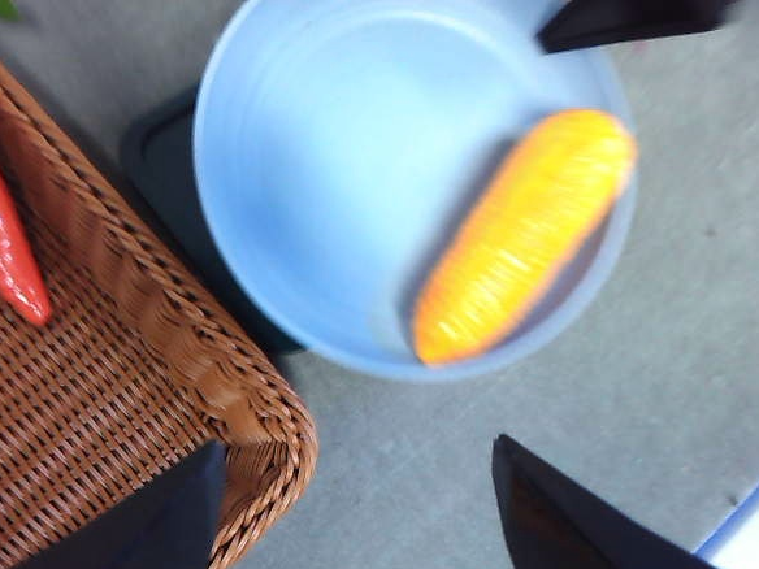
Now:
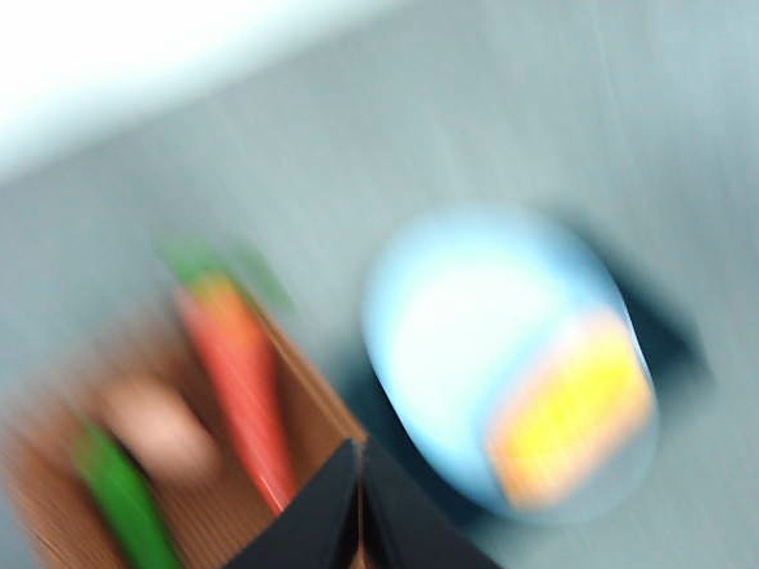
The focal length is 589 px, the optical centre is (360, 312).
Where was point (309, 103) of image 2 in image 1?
out of view
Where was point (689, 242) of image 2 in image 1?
out of view
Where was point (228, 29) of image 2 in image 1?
out of view
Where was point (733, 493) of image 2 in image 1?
[607, 277]
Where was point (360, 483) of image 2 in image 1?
on the gripper
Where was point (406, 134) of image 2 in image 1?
out of view
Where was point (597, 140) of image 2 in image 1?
out of view
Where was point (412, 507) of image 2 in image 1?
on the gripper
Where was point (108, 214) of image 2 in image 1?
out of view
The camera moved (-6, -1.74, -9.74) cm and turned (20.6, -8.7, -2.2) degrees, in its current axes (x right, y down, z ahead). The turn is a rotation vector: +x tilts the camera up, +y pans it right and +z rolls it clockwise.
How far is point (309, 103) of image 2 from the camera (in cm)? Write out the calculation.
Same point in image 1: out of view, so can't triangulate
Depth by eye ≈ 63.3 cm
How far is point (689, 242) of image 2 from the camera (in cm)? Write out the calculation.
Same point in image 1: out of view, so can't triangulate
Depth by eye ≈ 54.0 cm
